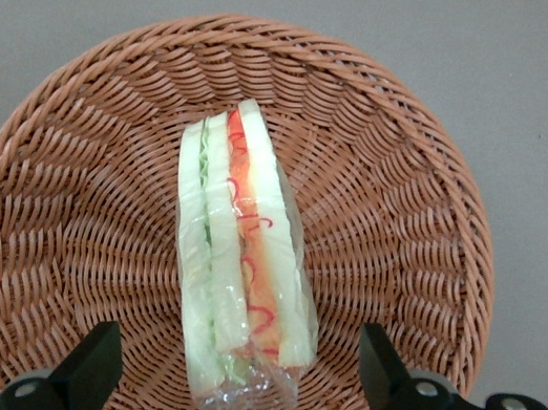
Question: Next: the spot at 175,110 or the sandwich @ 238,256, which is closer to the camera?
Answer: The sandwich @ 238,256.

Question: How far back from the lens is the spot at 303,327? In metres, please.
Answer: 0.155 m.

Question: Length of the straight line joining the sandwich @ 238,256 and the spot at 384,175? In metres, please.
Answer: 0.122 m.

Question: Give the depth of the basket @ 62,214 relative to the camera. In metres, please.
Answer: 0.258 m.

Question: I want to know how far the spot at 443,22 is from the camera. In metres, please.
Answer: 0.259 m.

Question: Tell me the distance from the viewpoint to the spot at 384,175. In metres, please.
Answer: 0.247 m.

